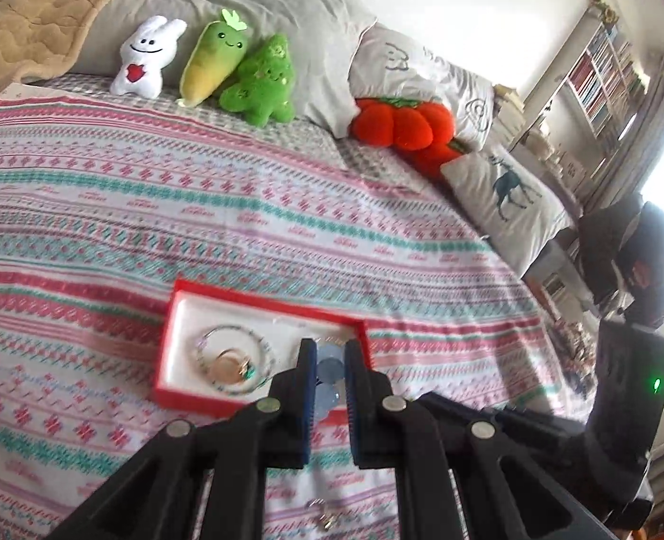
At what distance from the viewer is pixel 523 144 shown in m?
1.216

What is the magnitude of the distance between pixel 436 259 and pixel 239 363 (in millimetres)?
407

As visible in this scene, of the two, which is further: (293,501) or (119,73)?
(119,73)

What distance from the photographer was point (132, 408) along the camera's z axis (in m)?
0.166

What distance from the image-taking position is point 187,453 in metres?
0.056

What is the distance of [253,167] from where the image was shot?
15.19 inches

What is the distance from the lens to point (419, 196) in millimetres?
541

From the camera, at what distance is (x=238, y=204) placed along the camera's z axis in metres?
0.354

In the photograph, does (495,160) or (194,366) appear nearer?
(194,366)

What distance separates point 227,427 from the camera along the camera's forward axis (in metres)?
0.067

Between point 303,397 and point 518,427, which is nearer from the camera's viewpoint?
point 303,397

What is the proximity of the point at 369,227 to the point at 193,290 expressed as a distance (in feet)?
1.023

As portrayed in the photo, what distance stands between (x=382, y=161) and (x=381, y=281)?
1.440ft

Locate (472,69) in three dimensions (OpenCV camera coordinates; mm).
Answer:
(629, -899, 971)

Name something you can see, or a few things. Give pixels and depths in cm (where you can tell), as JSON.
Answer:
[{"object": "pale blue bead bracelet", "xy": [330, 373]}, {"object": "red jewelry box", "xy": [265, 304], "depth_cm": 24.3}]

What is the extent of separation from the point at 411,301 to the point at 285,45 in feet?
1.866

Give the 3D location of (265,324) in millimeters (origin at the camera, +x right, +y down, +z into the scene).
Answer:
(-57, 47, 246)

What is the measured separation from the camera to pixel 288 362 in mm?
237
